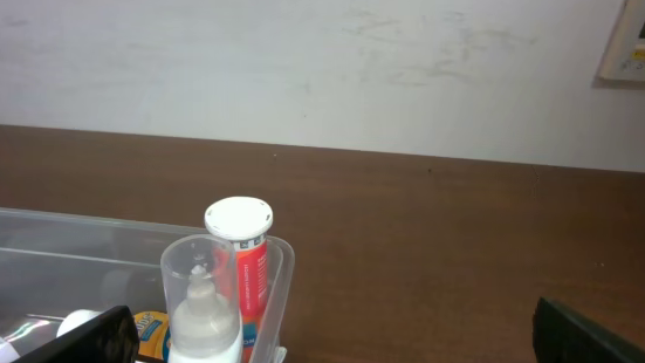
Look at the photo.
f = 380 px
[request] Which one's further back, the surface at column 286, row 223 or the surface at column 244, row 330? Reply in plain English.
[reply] The surface at column 286, row 223, I'd say.
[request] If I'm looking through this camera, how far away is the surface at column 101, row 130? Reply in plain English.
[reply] About 65.6 centimeters.
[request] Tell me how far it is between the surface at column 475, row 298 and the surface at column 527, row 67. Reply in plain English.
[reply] About 37.2 centimeters.
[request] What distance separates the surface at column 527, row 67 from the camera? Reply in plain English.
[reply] Close to 54.6 centimeters.
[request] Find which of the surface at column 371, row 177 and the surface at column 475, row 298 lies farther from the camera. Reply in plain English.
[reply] I'd go with the surface at column 371, row 177.
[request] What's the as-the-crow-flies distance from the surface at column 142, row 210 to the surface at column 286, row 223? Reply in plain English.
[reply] Roughly 17.3 centimeters.
